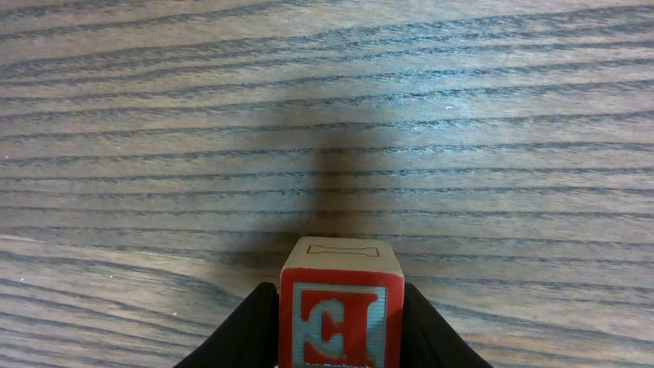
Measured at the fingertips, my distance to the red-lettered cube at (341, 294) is 2.0 centimetres.
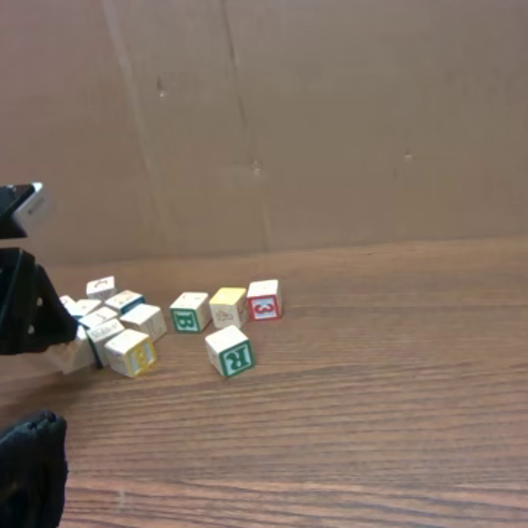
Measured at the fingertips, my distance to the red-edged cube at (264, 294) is 39.2 centimetres.
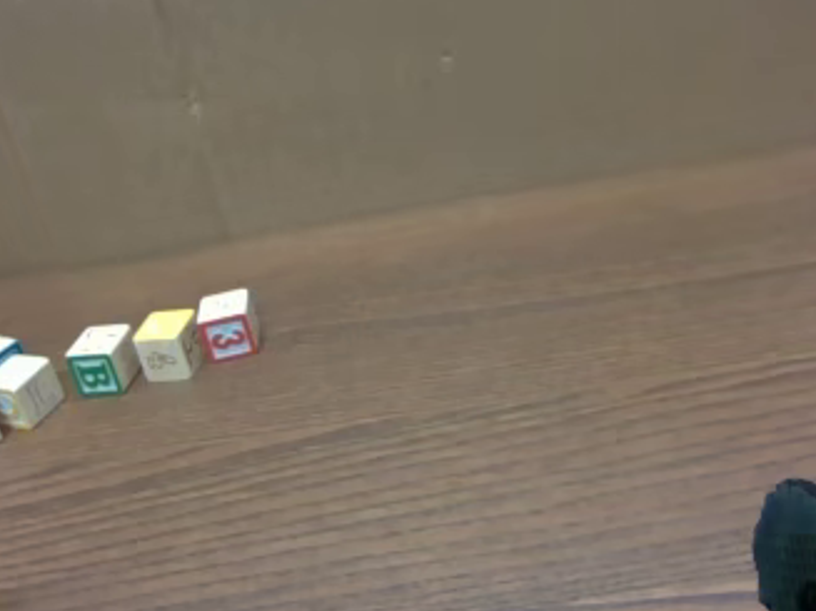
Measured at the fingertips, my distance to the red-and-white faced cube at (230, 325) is 39.5 centimetres.
